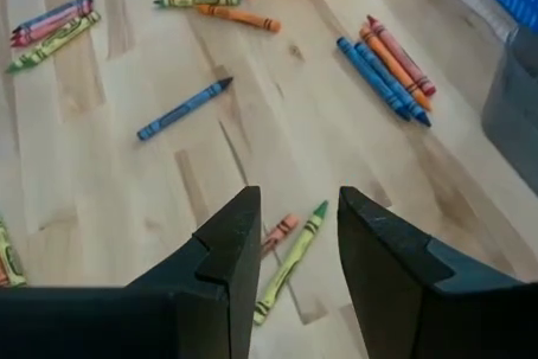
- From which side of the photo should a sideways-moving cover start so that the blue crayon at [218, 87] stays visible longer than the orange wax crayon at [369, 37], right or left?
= right
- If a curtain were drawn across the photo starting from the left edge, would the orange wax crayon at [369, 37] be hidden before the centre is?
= no
